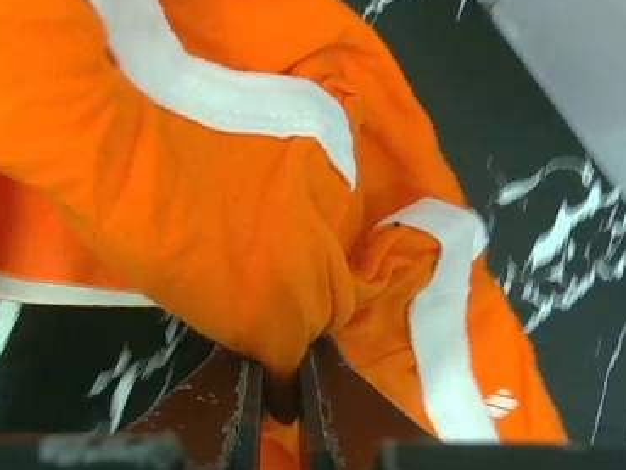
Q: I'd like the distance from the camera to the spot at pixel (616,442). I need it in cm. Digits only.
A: 24.1
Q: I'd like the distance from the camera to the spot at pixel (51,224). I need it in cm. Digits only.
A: 12.1
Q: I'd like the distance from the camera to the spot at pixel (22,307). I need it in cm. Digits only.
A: 14.1
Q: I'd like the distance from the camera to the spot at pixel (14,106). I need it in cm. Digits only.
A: 8.7
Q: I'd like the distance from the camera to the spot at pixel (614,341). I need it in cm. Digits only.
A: 23.5
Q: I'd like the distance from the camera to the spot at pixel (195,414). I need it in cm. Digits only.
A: 8.6
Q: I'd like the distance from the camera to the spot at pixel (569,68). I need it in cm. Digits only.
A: 19.7
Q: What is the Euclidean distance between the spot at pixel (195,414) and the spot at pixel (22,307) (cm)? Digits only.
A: 7.3
